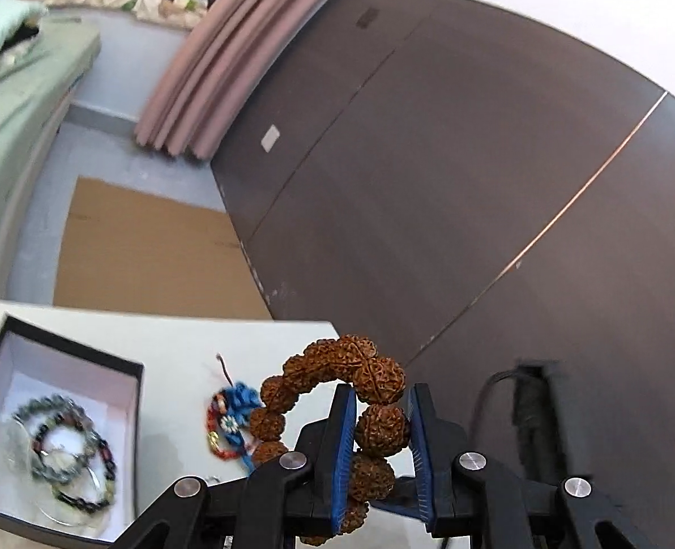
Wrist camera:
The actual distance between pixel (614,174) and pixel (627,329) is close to 30 centimeters.
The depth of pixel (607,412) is 45 centimeters.
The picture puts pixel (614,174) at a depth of 50 centimeters.
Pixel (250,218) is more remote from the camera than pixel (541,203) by 68 centimeters.
